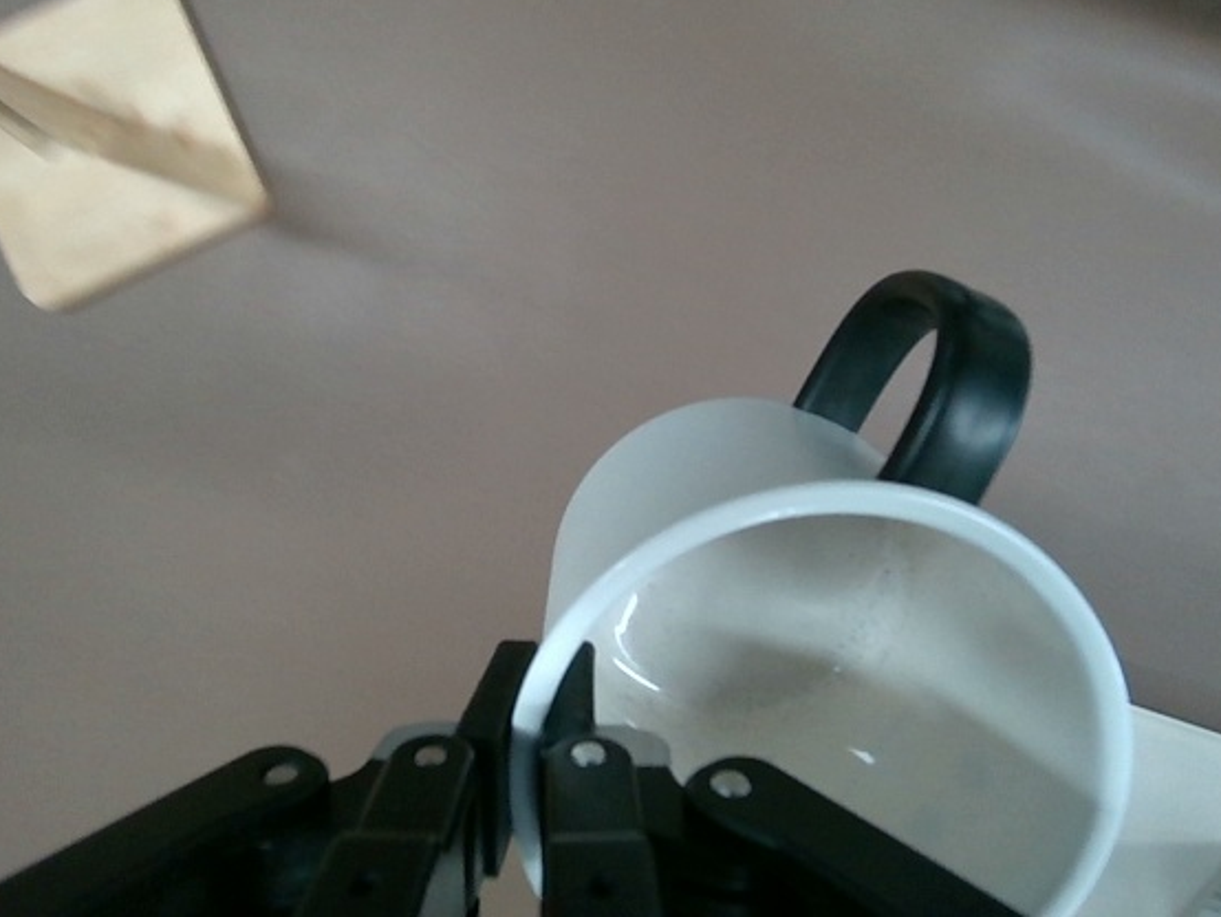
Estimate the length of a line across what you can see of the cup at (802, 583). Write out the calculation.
Actual size ≈ 8.3 cm
Endpoints: (552, 571), (1080, 598)
Size in the image = √((1080 − 552)² + (598 − 571)²) = 529 px
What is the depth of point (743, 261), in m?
0.510
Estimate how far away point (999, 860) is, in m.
0.148
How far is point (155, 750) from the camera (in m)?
0.538
